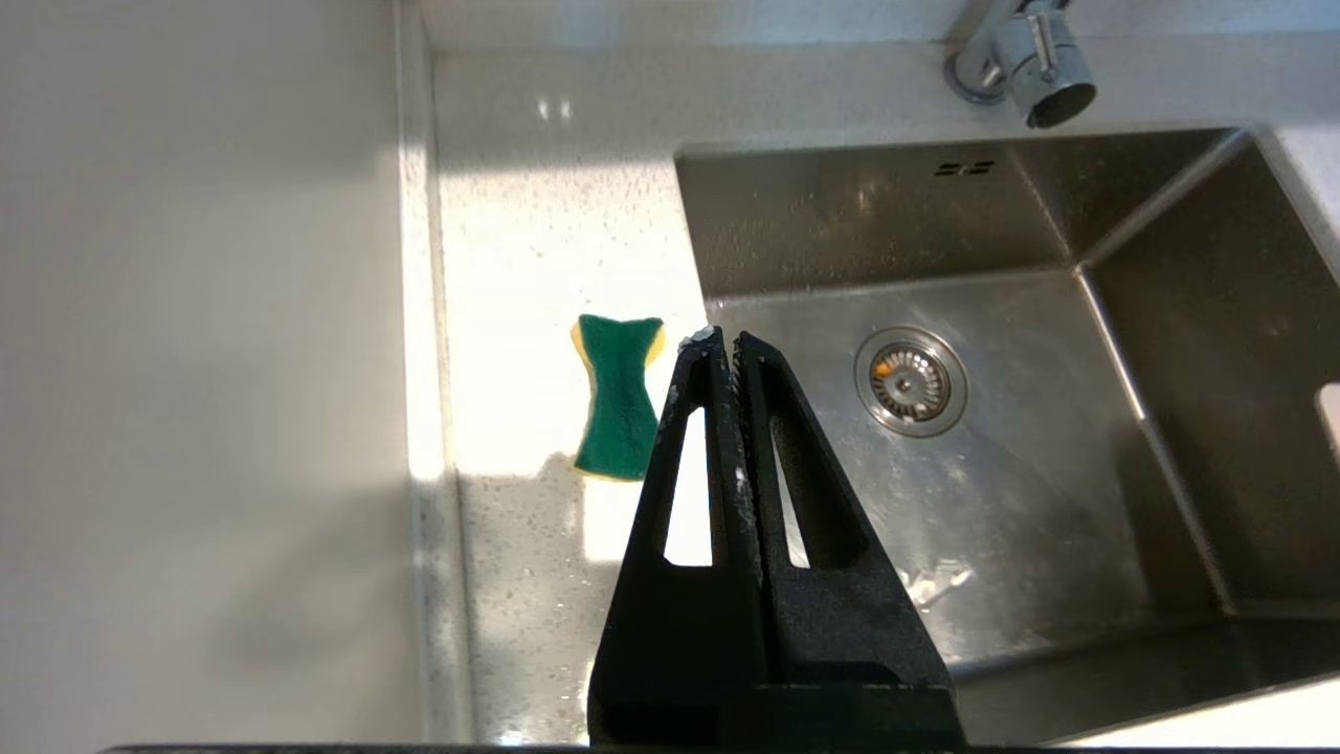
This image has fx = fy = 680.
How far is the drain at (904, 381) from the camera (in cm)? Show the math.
Actual size ≈ 11.3 cm
Edges: (856, 381), (965, 381)
Apparent size = 965 - 856 = 109 px
Distance = focal length * actual size / apparent size = 680 * 11.3 / 109 = 70.5 cm
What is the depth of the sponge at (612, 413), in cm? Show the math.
Actual size ≈ 8.9 cm
Edges: (609, 476), (618, 321)
Apparent size = sqrt((618 - 609)^2 + (476 - 321)^2) = 155 px
Distance = focal length * actual size / apparent size = 680 * 8.9 / 155 = 39.0 cm
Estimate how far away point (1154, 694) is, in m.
0.403
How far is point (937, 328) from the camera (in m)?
0.690
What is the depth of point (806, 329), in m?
0.683
